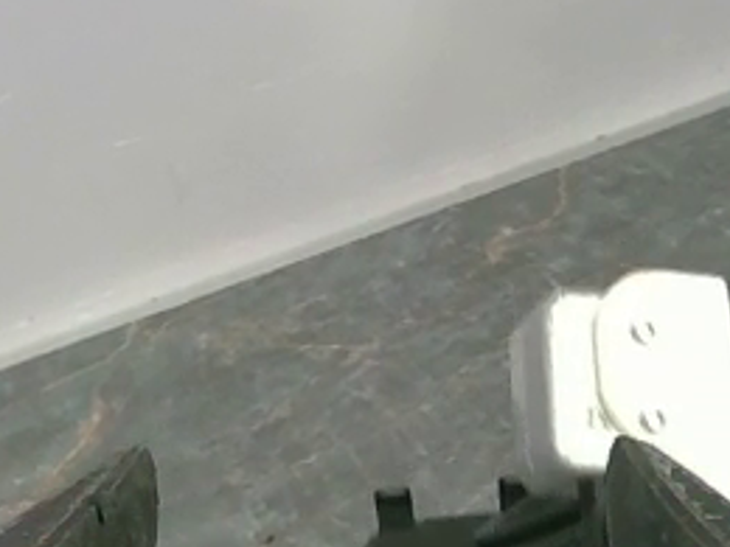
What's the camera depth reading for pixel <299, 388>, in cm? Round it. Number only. 63
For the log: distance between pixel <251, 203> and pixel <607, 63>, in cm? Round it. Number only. 27
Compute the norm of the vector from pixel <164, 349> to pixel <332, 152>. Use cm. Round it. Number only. 17
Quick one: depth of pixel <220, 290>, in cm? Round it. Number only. 71
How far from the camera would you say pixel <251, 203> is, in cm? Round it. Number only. 72
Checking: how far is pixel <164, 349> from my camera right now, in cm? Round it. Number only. 67
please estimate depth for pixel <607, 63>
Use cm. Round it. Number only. 77
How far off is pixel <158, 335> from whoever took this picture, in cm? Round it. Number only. 68
